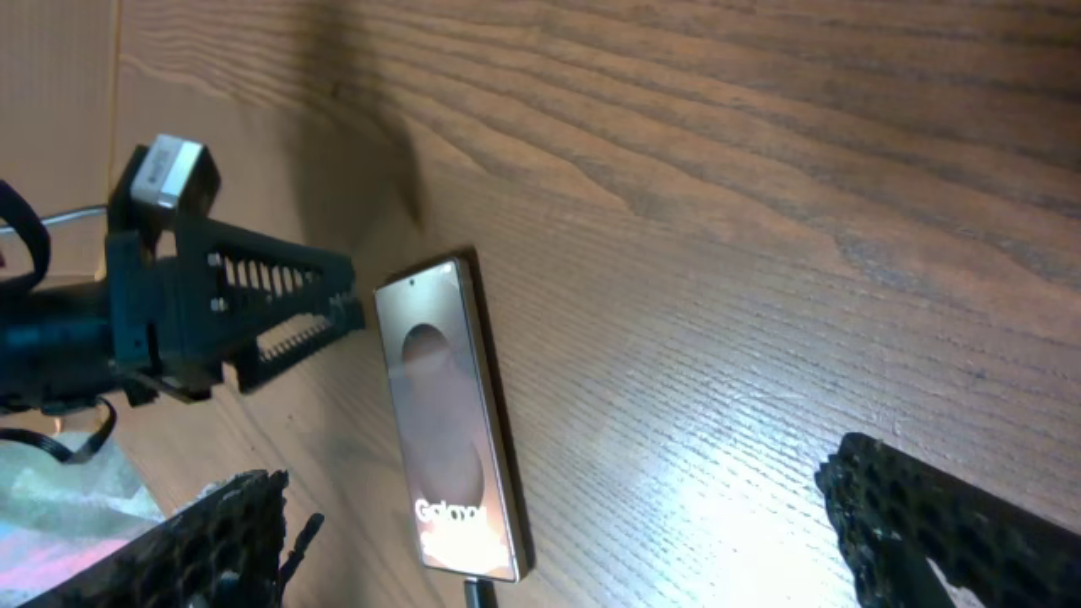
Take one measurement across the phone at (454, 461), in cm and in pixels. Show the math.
Real size ≈ 15.9 cm
Edges: (421, 271), (475, 575)
Apparent size = sqrt((475 - 421)^2 + (575 - 271)^2) = 309 px
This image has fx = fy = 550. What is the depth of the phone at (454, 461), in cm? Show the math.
Depth = focal length * real size / apparent size = 550 * 15.9 / 309 = 28.3 cm
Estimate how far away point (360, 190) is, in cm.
33.6
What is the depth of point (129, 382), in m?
0.242
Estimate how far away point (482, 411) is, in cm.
26.7
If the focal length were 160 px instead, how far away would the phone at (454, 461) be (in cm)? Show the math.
Depth = focal length * real size / apparent size = 160 * 15.9 / 309 = 8.2 cm
